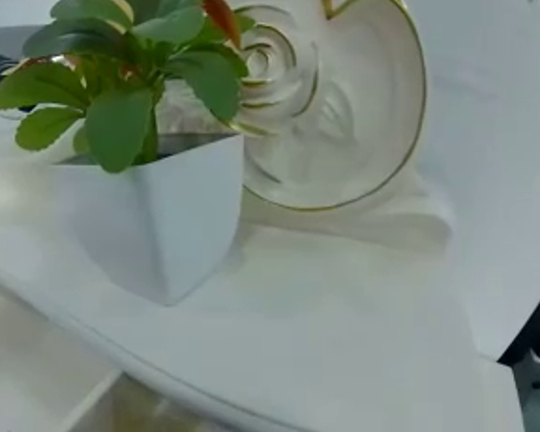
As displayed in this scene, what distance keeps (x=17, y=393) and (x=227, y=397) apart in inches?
7.80

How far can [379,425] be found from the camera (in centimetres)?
8.4

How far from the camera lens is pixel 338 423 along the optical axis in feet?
0.275

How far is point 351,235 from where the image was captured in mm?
182

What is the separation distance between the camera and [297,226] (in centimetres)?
19.0

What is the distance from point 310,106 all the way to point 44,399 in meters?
0.268

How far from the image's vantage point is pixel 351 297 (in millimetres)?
137

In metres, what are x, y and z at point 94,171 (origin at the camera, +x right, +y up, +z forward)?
(-0.063, 0.020, 0.094)

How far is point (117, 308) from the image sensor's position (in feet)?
0.392

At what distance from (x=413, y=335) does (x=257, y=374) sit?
7.5 cm

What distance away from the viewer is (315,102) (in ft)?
0.518

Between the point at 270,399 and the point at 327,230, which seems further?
the point at 327,230

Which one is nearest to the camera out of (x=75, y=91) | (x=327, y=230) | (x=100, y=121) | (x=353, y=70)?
(x=100, y=121)

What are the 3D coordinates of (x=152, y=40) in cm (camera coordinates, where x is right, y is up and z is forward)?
(-3.4, 6.0, 8.6)

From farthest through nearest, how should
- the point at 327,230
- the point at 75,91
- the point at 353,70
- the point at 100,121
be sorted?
the point at 327,230, the point at 353,70, the point at 75,91, the point at 100,121

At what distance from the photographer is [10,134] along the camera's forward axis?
0.228 meters

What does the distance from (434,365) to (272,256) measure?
0.097m

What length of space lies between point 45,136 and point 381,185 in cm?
18.0

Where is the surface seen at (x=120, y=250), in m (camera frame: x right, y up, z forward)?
(-0.065, -0.013, 0.112)

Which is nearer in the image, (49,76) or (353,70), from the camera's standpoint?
(49,76)

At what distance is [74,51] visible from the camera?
0.242ft

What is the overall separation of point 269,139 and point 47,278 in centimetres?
16.2
